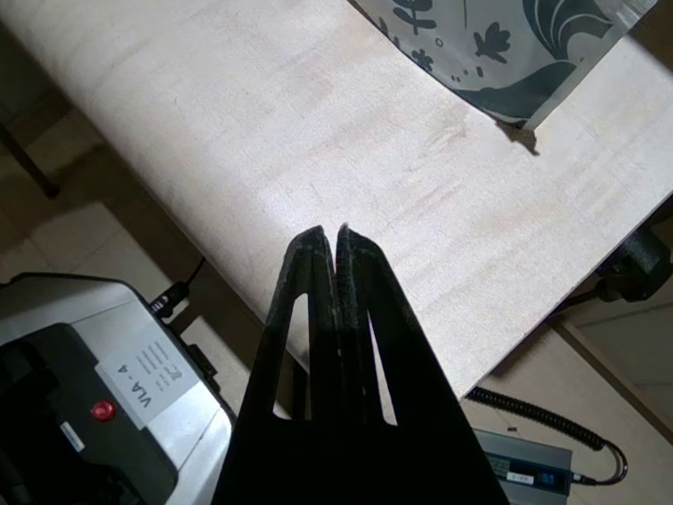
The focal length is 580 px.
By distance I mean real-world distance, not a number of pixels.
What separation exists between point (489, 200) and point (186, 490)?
602 millimetres

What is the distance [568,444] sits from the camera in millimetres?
1070

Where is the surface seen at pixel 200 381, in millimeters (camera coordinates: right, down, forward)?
(-180, 169, 738)

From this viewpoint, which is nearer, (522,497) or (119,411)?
(119,411)

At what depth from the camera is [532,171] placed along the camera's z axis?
0.26 meters

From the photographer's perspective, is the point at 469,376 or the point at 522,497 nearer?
the point at 469,376

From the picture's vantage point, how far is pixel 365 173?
0.843 feet

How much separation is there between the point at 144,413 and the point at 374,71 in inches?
23.59

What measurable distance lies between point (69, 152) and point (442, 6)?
3.409 ft

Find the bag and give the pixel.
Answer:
[494, 24]

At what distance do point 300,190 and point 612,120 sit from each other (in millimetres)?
145

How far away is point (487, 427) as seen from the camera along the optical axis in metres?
1.06

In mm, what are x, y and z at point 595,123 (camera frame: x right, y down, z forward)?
(116, -58, 270)

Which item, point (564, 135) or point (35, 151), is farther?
point (35, 151)

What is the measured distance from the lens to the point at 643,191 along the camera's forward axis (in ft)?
0.86

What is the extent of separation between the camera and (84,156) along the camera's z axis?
3.604 ft

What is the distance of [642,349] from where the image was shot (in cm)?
92.4

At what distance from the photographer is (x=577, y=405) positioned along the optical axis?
43.09 inches
